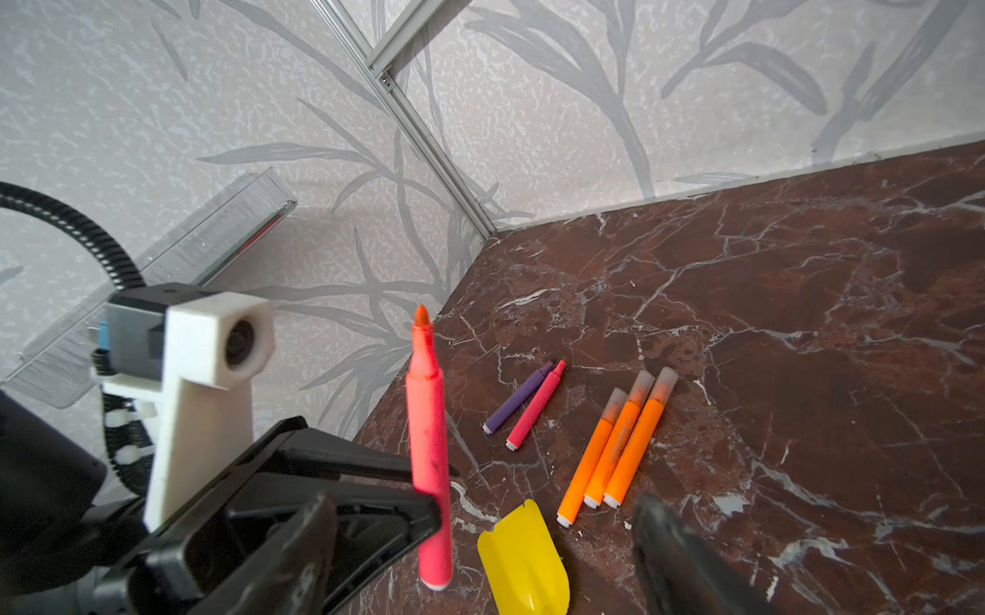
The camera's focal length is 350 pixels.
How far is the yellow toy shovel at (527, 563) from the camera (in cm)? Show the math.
True size ≈ 6.7 cm
Opposite edges: (488, 578), (557, 553)
Size in pixels = √((557 − 488)² + (578 − 553)²) = 73 px
Distance = focal length × true size / size in pixels = 350 × 6.7 / 73 = 32.1 cm
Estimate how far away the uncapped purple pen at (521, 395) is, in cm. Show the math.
True size ≈ 11.7 cm
Opposite edges: (485, 432), (553, 364)
Size in pixels = √((553 − 485)² + (432 − 364)²) = 96 px
Distance = focal length × true size / size in pixels = 350 × 11.7 / 96 = 42.7 cm
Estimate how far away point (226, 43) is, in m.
0.54
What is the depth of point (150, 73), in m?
0.49
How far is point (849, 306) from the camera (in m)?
0.29
